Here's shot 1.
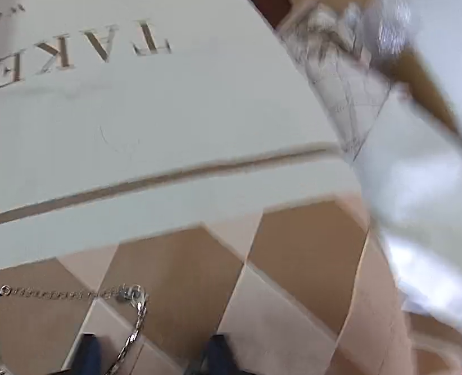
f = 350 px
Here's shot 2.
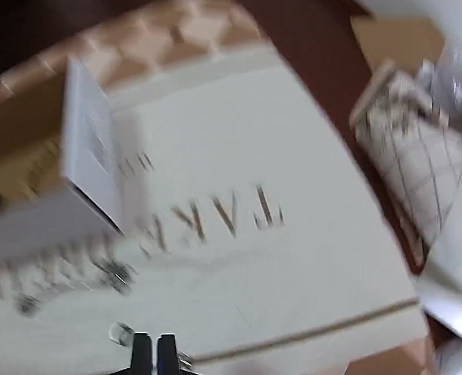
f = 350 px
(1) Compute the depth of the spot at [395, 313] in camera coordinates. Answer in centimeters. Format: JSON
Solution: {"estimate_cm": 18.8}
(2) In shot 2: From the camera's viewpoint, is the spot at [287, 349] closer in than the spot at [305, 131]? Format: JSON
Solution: {"estimate": true}
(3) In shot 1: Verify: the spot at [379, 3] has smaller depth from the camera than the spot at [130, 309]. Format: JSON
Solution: {"estimate": false}
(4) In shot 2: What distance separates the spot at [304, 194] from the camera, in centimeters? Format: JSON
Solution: {"estimate_cm": 23.3}
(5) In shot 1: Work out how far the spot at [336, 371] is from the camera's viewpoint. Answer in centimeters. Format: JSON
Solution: {"estimate_cm": 12.8}
